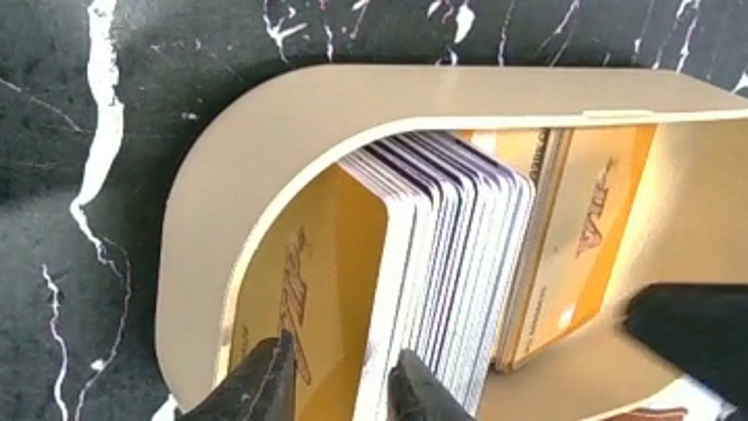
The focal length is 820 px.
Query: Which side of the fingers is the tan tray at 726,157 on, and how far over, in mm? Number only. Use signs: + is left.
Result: -117
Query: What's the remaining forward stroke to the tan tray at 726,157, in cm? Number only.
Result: 10.1
